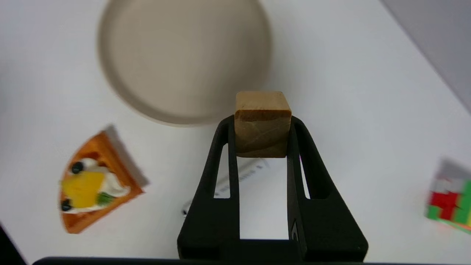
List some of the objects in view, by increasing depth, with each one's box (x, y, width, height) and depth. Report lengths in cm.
toy pizza slice: [59, 131, 84, 102]; 24.4 cm
white marker: [181, 158, 89, 59]; 31.4 cm
beige plate: [98, 0, 173, 126]; 32.4 cm
colorful puzzle cube: [426, 160, 45, 73]; 32.5 cm

